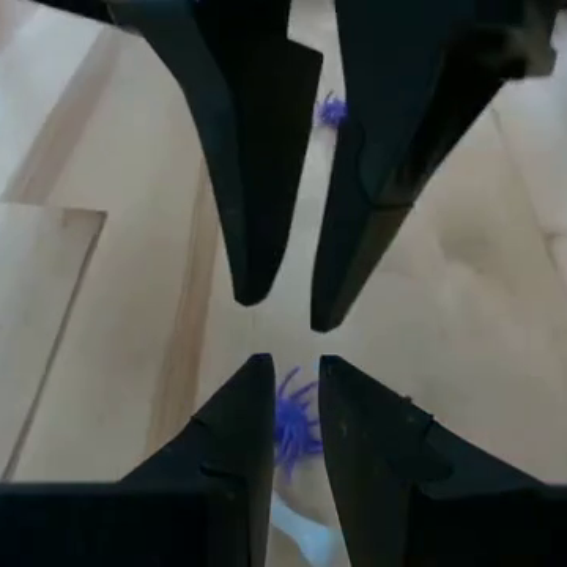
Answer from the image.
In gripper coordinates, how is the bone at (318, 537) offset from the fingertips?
Right 0.6 centimeters, down 4.5 centimeters and back 0.0 centimeters
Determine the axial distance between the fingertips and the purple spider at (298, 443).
Approximately 2.1 centimeters
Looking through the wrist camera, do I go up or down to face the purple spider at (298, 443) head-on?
Down
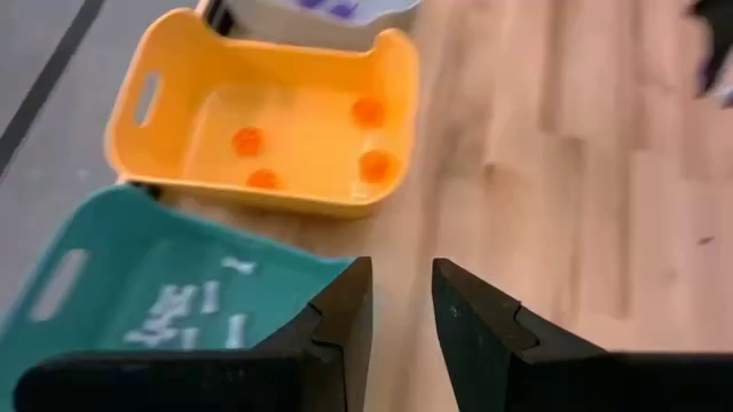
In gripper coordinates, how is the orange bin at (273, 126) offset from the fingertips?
Left 9.9 centimeters, up 1.1 centimeters and forward 24.5 centimeters
